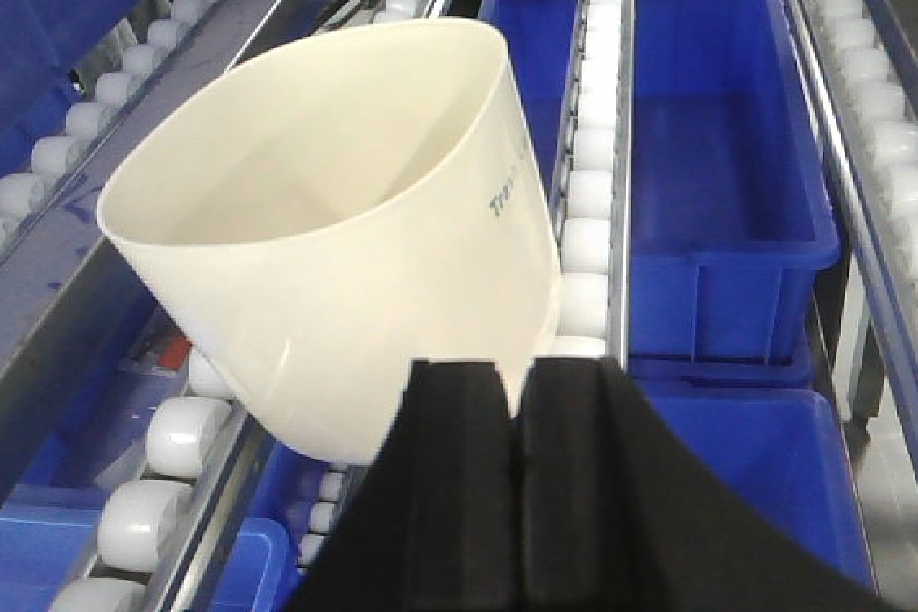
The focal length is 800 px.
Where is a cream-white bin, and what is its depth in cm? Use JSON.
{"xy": [289, 176], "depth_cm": 33.3}
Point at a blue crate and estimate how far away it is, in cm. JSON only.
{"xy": [773, 443], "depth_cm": 70.6}
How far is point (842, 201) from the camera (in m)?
0.402
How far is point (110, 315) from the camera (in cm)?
35.8
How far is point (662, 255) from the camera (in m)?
0.635
